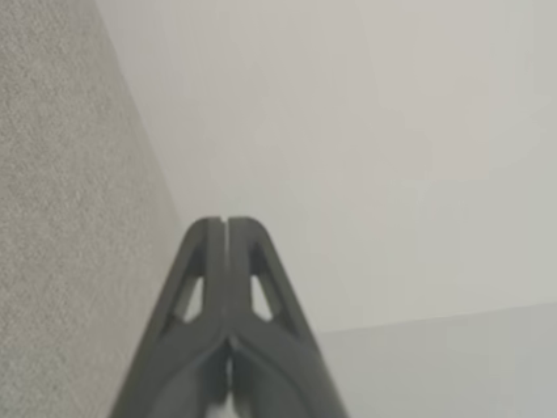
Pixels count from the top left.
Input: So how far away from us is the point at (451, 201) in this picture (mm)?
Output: 588 mm.
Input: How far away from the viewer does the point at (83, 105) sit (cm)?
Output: 35.4 cm.
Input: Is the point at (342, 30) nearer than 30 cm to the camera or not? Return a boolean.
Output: False
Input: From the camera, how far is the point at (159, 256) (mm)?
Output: 425 mm.
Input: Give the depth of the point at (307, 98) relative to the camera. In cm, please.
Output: 53.5 cm.
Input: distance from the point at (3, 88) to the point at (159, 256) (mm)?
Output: 184 mm.
